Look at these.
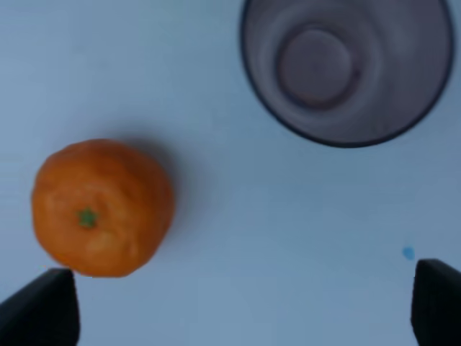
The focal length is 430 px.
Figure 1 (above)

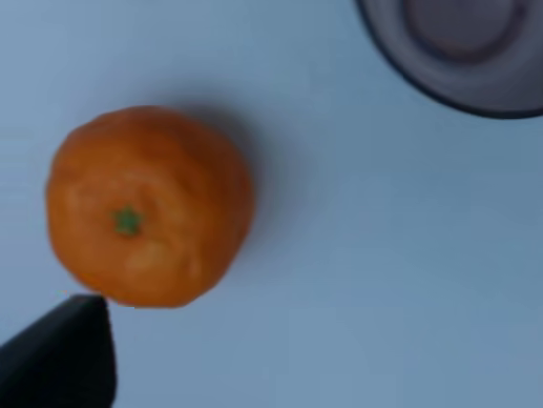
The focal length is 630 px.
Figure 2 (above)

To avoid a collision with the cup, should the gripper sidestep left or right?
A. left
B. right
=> A.
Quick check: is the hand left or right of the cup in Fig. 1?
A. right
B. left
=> B.
